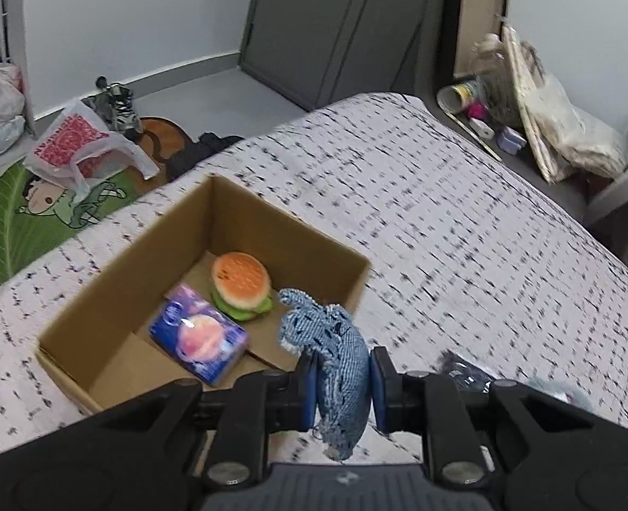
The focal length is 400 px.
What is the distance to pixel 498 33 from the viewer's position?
0.897 meters

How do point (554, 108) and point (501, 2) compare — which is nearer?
point (554, 108)

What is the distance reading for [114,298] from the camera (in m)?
0.267

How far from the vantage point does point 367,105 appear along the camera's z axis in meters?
0.645

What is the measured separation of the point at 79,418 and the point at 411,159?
0.530 meters

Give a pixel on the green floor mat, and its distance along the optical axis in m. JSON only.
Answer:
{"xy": [28, 208], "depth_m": 0.886}

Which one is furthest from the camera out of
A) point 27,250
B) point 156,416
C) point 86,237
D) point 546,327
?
point 27,250

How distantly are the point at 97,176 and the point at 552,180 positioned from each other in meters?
1.129

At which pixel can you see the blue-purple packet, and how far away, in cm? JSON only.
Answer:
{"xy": [198, 340], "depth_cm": 30.3}

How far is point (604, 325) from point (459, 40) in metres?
0.621

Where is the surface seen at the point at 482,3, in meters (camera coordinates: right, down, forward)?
(0.394, -0.614, 0.766)

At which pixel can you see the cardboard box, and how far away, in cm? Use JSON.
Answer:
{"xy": [265, 219], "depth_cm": 32.7}

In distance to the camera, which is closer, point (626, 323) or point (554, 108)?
point (626, 323)

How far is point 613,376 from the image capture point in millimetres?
382

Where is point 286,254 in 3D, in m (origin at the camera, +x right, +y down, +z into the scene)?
(-0.023, -0.001, 0.340)

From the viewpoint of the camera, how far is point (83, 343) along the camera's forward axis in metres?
0.245

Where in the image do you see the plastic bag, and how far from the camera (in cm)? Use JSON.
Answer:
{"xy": [76, 146], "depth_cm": 92.5}

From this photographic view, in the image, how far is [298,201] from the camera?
1.522 ft

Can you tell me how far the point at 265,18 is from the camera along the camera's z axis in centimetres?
140.2

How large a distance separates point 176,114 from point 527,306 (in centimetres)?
126.2

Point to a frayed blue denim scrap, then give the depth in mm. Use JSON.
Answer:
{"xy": [334, 348], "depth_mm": 129}

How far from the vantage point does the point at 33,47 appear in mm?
851
